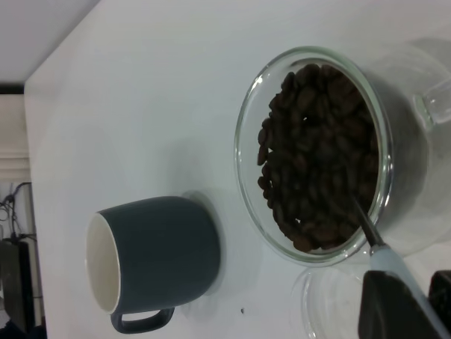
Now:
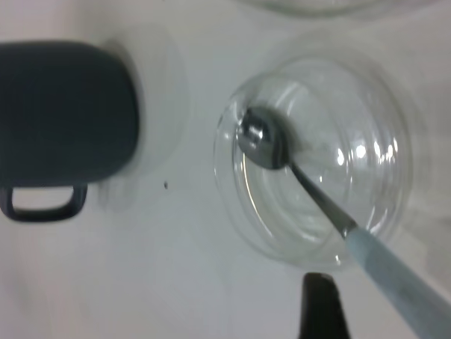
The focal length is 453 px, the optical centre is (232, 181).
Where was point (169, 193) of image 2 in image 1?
[245, 317]
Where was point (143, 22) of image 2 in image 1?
[225, 186]
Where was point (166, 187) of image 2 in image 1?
[243, 312]
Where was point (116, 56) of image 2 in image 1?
[202, 203]
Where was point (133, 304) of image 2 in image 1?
out of view
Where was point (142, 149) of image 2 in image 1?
[223, 278]
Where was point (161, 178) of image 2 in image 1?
[239, 304]
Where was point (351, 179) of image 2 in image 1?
out of view
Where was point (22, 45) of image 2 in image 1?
[138, 208]
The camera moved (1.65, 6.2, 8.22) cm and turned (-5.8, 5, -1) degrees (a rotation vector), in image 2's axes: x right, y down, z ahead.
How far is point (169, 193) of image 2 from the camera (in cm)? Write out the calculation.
In image 1: (245, 317)
Lens distortion: small
Without the rotation = (245, 317) rotated by (5.8, -5, 1) degrees = (204, 268)
Shift in y = 268 − 193 = 75 px
Pixels from centre = 268 − 181 = 87 px
Depth = (focal length × move down − pixels from centre × move ahead) / shift = (453 × 6.2 − 87 × 8.22) / 75 = (2808.6 − 715.14) / 75 = 2093.46 / 75 = 27.9 cm
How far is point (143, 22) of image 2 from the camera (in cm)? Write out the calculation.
In image 1: (225, 186)
Lens distortion: small
Without the rotation = (225, 186) rotated by (5.8, -5, 1) degrees = (185, 139)
Shift in y = 139 − 22 = 117 px
Pixels from centre = 139 − 181 = -42 px
Depth = (focal length × move down − pixels from centre × move ahead) / shift = (453 × 6.2 − (-42) × 8.22) / 117 = (2808.6 − (-345.24)) / 117 = 3153.84 / 117 = 27.0 cm
